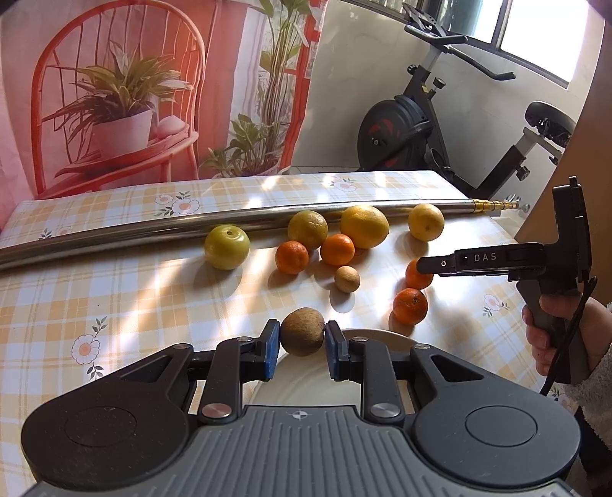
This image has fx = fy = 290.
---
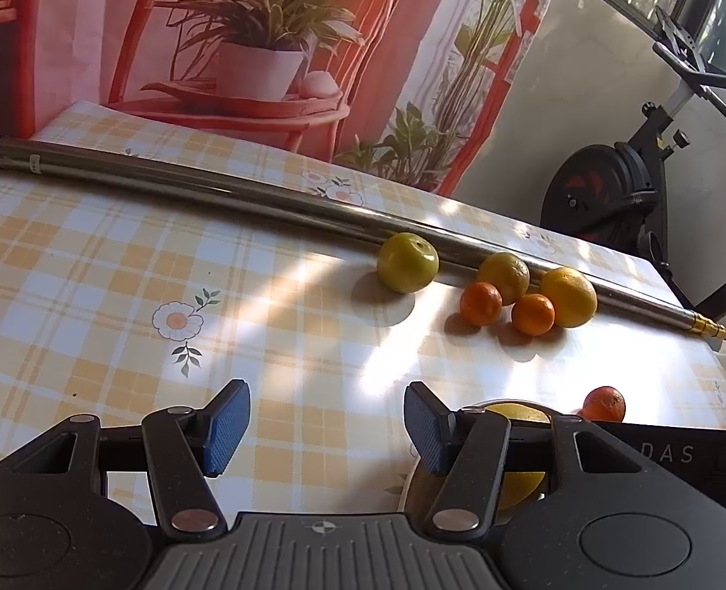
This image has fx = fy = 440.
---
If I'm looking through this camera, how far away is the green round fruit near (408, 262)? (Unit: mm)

321 mm.

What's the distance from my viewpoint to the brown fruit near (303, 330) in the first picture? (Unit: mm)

140 mm.

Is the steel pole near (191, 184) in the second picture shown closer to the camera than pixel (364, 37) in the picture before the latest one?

Yes.

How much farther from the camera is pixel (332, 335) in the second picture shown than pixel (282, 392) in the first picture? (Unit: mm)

90 mm.

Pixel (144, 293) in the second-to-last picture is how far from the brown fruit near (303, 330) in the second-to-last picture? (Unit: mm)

189 mm.

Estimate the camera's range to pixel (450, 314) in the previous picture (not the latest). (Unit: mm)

303 mm.

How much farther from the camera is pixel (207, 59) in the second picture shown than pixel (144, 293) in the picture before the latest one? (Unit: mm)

255 mm.

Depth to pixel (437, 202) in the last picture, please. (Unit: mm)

501 mm.

